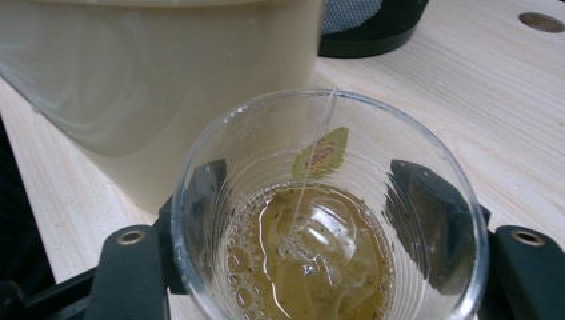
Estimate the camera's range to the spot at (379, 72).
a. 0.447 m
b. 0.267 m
b. 0.267 m
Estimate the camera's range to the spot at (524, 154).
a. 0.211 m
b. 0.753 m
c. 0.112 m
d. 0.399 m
a. 0.211 m
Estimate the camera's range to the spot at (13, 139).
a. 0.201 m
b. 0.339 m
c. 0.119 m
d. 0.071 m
a. 0.201 m
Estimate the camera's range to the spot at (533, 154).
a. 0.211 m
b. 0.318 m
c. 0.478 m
a. 0.211 m
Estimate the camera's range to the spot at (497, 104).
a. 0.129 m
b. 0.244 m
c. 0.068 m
b. 0.244 m
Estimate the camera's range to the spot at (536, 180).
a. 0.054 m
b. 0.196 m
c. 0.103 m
b. 0.196 m
